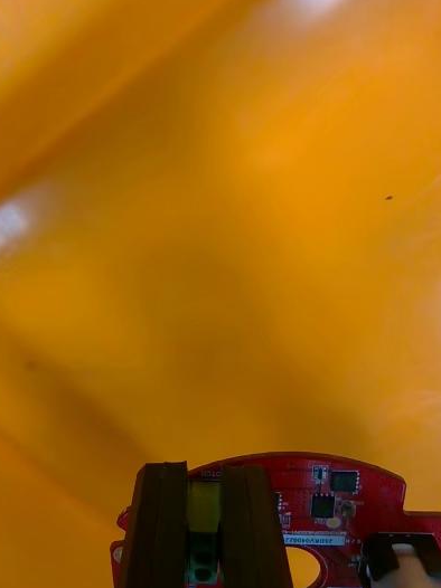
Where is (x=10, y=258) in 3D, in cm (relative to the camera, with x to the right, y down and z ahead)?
(-6.5, -1.1, 13.4)

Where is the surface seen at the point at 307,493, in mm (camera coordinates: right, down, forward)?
(22, 51, 116)

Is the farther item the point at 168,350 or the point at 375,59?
the point at 168,350

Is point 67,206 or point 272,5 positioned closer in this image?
point 272,5

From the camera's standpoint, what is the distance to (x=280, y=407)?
0.163 meters

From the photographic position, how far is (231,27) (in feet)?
0.335

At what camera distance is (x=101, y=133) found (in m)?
0.115

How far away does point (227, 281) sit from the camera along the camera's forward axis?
0.137 meters

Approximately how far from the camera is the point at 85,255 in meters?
0.133

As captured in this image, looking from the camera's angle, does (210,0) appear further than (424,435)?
No

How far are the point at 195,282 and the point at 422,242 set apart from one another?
0.069 meters

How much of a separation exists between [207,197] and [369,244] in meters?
0.050

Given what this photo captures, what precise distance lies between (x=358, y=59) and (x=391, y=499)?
4.40 inches

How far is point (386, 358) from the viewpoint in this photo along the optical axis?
5.96 inches

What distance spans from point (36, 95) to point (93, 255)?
0.154ft

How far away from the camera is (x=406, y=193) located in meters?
0.123

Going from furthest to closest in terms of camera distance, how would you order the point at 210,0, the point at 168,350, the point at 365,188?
the point at 168,350
the point at 365,188
the point at 210,0

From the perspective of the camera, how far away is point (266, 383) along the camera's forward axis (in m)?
0.158

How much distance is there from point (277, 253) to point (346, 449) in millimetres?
90

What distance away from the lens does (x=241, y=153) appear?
11.7cm

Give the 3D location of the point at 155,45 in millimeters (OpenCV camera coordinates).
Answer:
(-16, -61, 104)

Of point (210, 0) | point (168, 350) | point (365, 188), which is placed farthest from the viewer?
point (168, 350)

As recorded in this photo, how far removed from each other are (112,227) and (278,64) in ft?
0.208
